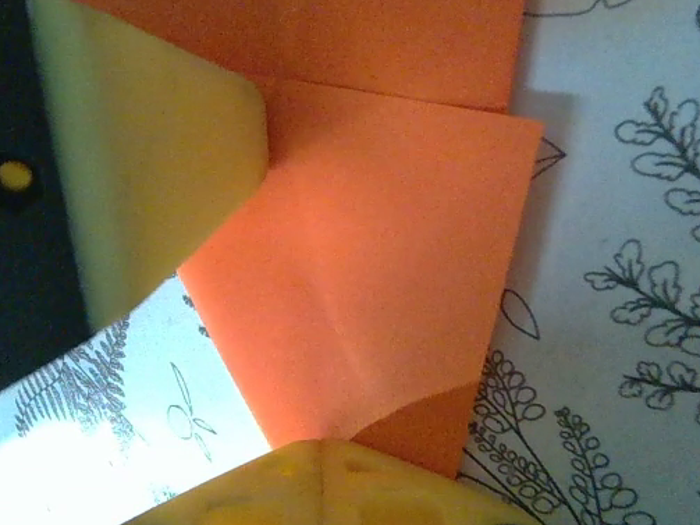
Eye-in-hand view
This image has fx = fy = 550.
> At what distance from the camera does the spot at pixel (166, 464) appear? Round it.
~5 in.
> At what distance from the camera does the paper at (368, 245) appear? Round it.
~3 in.
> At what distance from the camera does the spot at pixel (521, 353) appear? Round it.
~3 in.
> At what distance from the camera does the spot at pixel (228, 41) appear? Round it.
~3 in.
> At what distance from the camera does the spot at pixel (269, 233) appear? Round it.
~3 in.
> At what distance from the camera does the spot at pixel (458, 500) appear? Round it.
~3 in.
